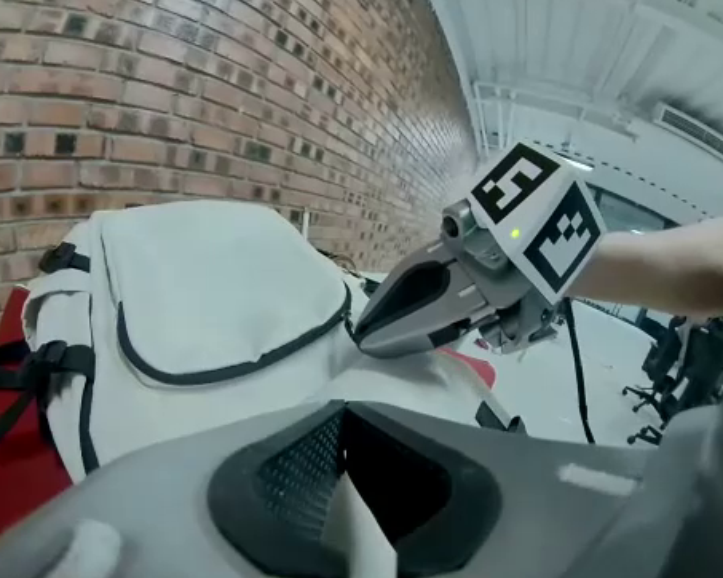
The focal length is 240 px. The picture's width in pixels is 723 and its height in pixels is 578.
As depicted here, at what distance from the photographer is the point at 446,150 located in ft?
6.793

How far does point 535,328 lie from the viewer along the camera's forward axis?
154 mm

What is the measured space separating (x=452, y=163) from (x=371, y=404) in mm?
2898

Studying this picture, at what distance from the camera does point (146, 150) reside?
357mm

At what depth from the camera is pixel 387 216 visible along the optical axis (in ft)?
4.856

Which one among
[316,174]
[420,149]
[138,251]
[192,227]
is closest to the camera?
[138,251]

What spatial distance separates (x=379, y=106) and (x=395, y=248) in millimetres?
1007

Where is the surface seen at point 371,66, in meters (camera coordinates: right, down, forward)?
(0.061, -0.964, 0.821)

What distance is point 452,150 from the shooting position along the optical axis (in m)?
2.259

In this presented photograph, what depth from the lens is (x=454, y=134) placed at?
7.020 feet

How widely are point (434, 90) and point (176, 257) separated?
200.7cm

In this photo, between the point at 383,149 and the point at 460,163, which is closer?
the point at 383,149

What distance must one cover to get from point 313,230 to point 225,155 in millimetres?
470

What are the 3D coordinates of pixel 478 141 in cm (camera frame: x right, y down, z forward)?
(183.4, -226.2, 322.1)

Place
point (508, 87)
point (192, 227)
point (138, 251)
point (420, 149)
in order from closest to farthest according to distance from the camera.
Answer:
1. point (138, 251)
2. point (192, 227)
3. point (420, 149)
4. point (508, 87)

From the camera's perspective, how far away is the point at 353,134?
92.0cm

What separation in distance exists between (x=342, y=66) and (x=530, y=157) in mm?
961

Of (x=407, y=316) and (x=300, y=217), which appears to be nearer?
(x=407, y=316)

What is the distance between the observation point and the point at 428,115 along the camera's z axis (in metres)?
1.478

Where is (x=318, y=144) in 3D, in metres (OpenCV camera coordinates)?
(-0.149, -0.526, 0.785)

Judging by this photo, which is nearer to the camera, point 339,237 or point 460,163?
point 339,237

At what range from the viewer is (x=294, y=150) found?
0.709 metres

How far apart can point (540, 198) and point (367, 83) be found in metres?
1.123
